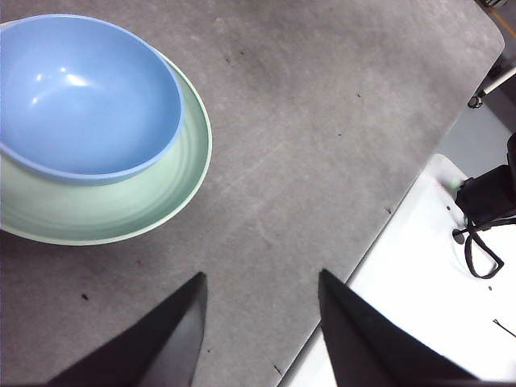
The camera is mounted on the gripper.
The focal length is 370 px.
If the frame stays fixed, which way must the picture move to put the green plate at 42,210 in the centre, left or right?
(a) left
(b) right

b

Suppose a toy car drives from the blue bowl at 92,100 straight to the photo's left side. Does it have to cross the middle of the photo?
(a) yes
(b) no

b

